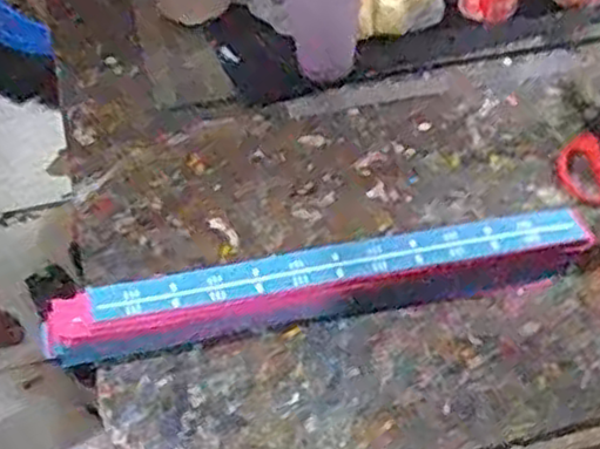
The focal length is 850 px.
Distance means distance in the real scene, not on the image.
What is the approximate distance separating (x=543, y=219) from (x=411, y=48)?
12.28 inches

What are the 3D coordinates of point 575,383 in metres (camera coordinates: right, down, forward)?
(0.205, 0.119, 0.621)

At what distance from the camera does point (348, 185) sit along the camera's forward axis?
0.784 meters

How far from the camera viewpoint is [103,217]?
75.7cm

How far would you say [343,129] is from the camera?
2.751 feet

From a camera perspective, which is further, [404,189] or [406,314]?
[404,189]

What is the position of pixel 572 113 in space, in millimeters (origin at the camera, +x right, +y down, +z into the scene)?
(267, -109, 836)

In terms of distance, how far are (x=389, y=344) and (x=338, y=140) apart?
9.93 inches

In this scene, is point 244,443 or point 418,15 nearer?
point 244,443

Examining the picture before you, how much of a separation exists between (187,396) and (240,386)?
0.130 feet

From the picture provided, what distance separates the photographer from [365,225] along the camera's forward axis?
74.6 cm

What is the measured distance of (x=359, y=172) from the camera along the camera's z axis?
796 millimetres

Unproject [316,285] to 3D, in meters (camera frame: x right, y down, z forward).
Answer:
(0.013, 0.048, 0.655)

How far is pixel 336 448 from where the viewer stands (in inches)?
23.04

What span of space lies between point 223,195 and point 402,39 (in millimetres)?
297

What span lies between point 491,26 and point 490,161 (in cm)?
22.3

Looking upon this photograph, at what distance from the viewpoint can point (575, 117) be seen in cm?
83.0

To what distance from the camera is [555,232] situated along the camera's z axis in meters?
0.686

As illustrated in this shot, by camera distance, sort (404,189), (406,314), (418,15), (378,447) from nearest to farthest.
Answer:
(378,447)
(406,314)
(404,189)
(418,15)

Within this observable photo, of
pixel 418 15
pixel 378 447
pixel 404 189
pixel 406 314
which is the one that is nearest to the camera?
pixel 378 447

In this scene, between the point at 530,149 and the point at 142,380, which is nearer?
the point at 142,380

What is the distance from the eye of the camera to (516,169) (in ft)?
2.588
